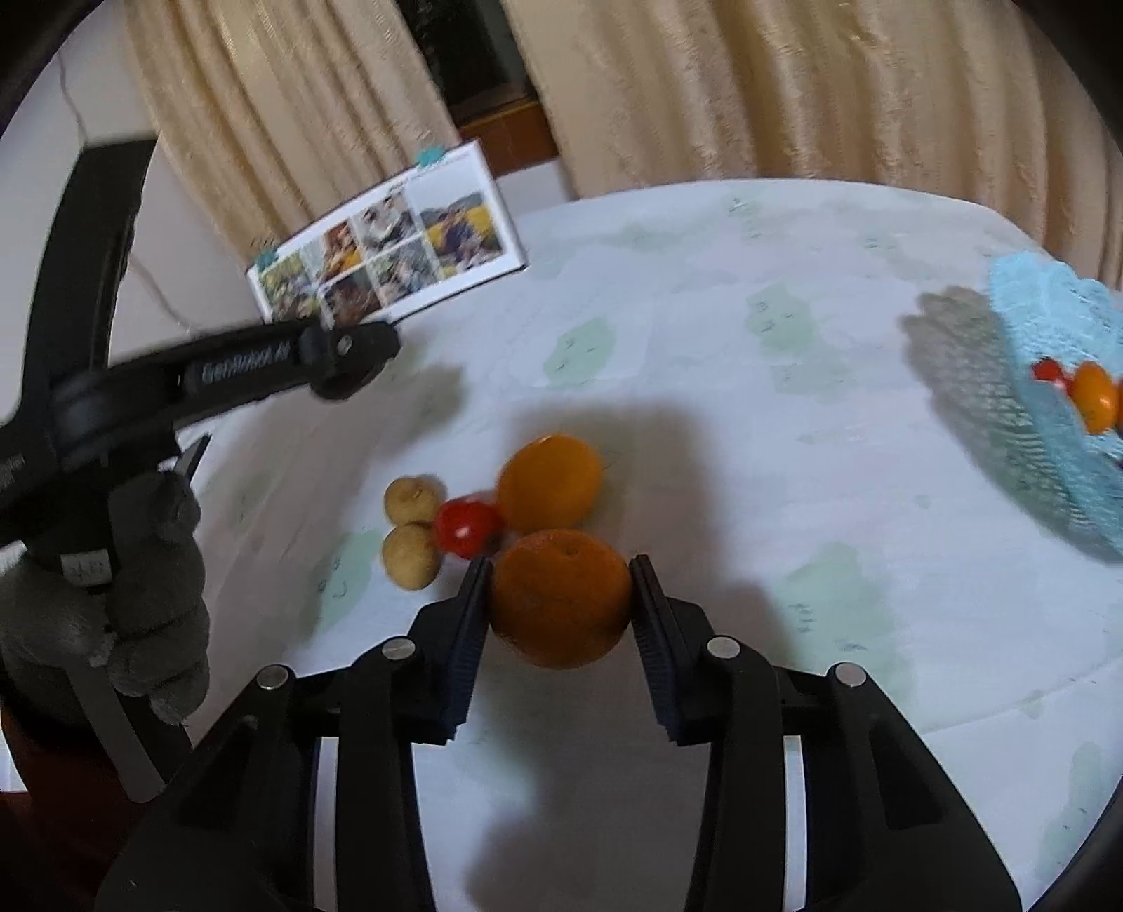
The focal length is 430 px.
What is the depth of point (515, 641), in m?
0.10
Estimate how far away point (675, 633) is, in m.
0.08
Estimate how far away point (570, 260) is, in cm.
36.3
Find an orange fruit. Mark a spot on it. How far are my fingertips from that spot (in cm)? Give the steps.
Where the fingertips would meet: at (560, 579), depth: about 12.9 cm
Orange fruit: at (559, 584), depth: about 9.8 cm
Ahead = object depth - fingertip depth = 9.8 - 12.9 = -3.1 cm
Right of the fingertips: about 0.0 cm
Down from the fingertips: about -0.8 cm
Straight-line distance = sqrt(ahead^2 + right^2 + down^2) = sqrt((-3.1)^2 + 0.0^2 + (-0.8)^2) = 3.2 cm
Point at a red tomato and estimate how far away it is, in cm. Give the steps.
Location: (465, 527)
Opposite edges: (457, 555), (477, 499)
Span in pixels = sqrt((477 - 457)^2 + (555 - 499)^2) = 59 px
Physical span: about 2.3 cm
Depth = focal length * physical span / span in pixels = 430 * 2.3 / 59 = 16.8 cm
